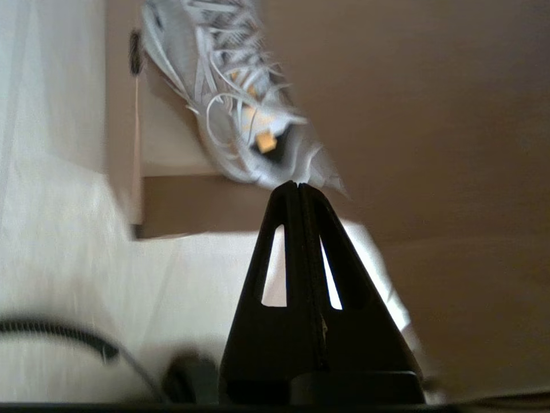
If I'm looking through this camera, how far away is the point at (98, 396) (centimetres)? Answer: 59.1 centimetres
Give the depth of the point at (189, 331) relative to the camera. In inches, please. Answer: 25.1 inches
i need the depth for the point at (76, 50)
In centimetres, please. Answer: 35.5 centimetres
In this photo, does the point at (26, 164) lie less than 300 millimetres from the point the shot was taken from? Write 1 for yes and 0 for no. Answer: 0
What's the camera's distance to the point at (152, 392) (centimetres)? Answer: 65.4 centimetres
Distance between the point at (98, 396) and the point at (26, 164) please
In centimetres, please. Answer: 41.3 centimetres
